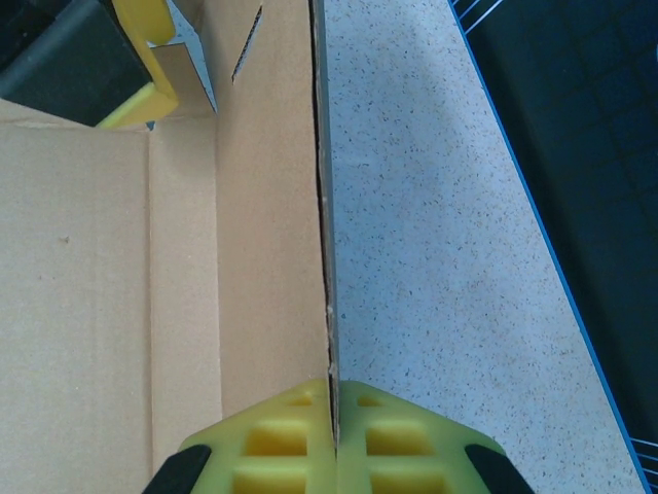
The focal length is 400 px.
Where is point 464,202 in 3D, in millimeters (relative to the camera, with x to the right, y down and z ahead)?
(135, -49, 406)

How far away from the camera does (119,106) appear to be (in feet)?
0.560

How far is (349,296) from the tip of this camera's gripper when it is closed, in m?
0.251

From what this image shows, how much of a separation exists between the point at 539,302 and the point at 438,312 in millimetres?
129

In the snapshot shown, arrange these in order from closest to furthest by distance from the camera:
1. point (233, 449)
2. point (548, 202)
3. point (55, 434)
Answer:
point (233, 449), point (55, 434), point (548, 202)

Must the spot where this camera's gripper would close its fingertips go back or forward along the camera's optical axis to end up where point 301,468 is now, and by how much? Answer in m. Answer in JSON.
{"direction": "back", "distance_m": 0.033}

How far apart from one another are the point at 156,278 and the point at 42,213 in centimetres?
7.6

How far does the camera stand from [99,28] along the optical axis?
0.473ft

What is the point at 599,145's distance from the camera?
379 mm

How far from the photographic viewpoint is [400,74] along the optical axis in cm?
40.2

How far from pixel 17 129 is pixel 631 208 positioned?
49.0 centimetres

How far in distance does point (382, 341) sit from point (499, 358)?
0.130 m

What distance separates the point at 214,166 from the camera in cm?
26.1

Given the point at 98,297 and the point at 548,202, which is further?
the point at 548,202

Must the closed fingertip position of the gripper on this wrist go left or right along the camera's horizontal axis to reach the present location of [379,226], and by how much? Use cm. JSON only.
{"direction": "right", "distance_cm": 4.3}

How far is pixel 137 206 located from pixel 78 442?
14.3cm

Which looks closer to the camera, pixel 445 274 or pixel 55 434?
pixel 55 434

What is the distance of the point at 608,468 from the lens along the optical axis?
0.420 meters

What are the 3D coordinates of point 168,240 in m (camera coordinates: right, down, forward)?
(-0.104, -0.007, 0.256)

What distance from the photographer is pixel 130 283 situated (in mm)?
249

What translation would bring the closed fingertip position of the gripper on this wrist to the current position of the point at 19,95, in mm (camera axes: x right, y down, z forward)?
(-123, -95, 62)

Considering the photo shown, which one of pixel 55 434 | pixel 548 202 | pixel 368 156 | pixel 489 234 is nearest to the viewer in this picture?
pixel 55 434

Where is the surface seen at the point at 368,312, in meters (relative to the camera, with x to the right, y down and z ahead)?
(0.033, 0.053, 0.348)

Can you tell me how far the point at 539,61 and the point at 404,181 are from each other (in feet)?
0.620

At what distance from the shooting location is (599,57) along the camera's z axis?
355mm

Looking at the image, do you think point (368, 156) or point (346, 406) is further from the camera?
point (368, 156)

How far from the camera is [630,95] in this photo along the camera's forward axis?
0.345 m
